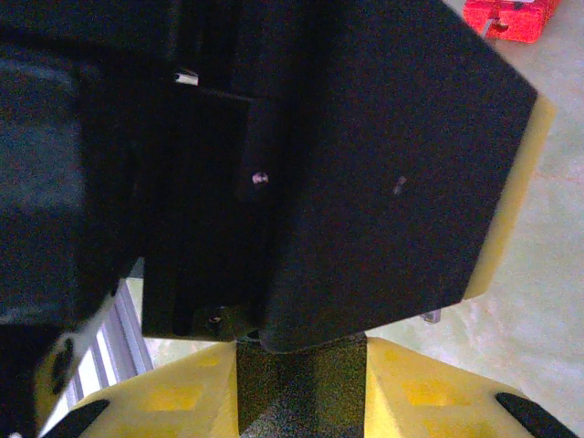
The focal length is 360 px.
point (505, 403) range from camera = 6.1 centimeters
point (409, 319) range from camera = 18.1 centimeters
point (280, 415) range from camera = 8.0 centimeters
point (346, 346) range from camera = 8.0 centimeters
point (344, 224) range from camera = 5.1 centimeters
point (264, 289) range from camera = 5.7 centimeters
